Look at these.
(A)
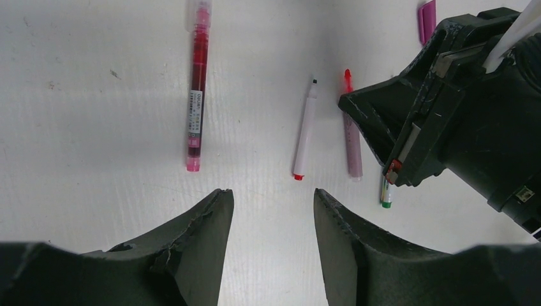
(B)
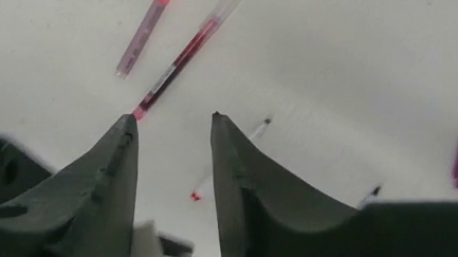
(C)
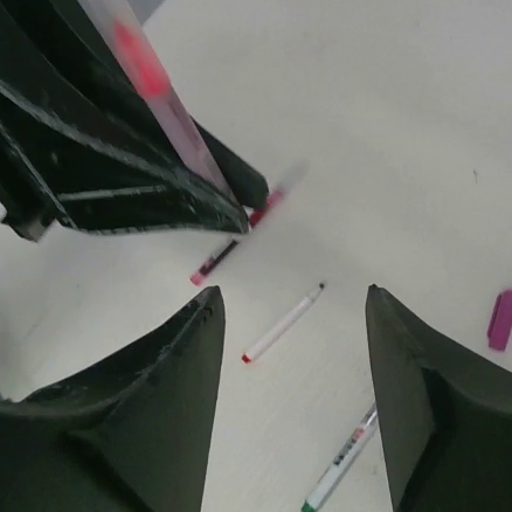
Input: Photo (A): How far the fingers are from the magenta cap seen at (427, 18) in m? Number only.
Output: 0.234
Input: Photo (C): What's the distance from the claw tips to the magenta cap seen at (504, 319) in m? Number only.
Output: 0.232
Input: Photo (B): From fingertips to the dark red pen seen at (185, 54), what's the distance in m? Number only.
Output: 0.253
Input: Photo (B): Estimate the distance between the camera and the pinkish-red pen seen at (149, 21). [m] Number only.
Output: 0.426
